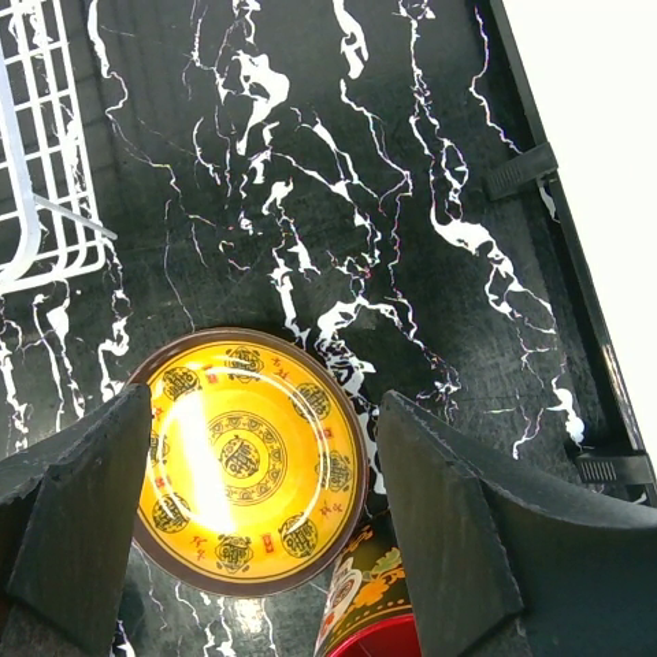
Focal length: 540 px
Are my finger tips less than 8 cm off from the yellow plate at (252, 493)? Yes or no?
no

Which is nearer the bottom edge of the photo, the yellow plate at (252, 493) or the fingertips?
the yellow plate at (252, 493)

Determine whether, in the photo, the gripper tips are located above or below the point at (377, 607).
above

